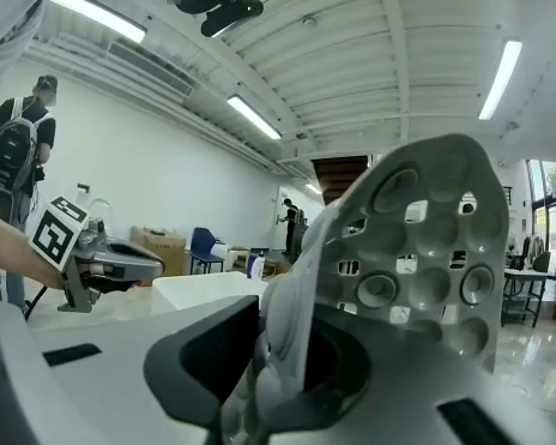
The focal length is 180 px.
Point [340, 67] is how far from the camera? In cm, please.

Its depth is about 156.8 centimetres.

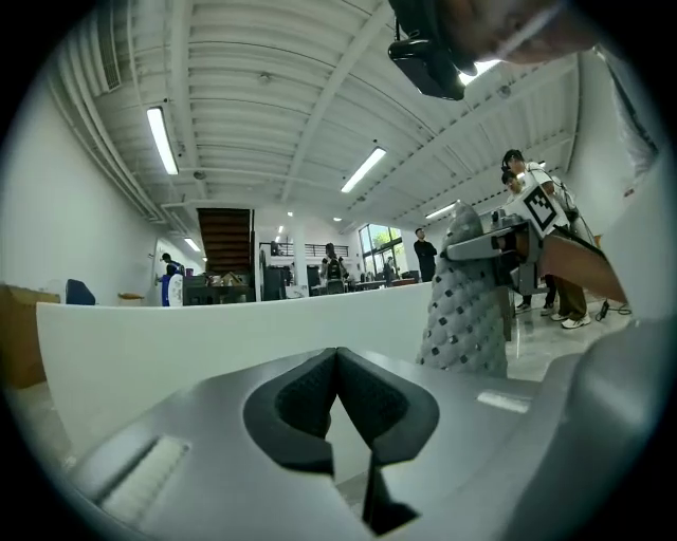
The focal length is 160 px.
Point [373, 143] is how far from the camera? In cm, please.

Its depth is about 214.7 centimetres.

